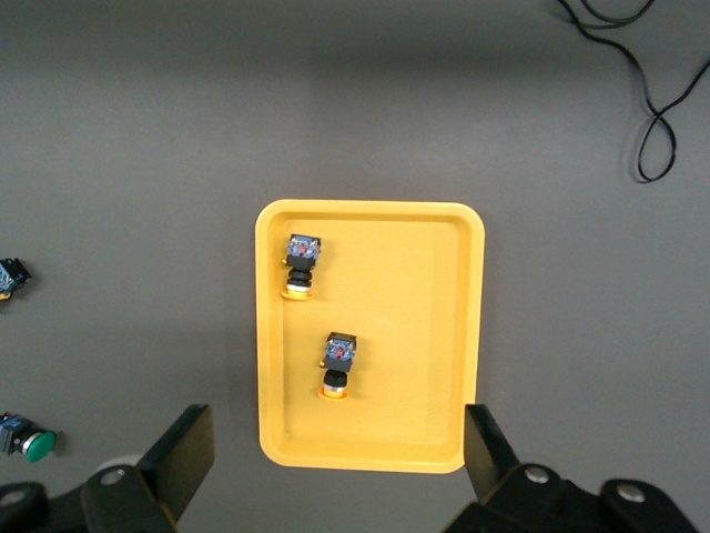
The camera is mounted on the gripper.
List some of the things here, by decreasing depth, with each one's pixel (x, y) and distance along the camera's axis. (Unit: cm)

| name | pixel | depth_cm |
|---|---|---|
| green push button switch | [39, 446] | 56.5 |
| yellow plastic tray | [403, 278] | 52.9 |

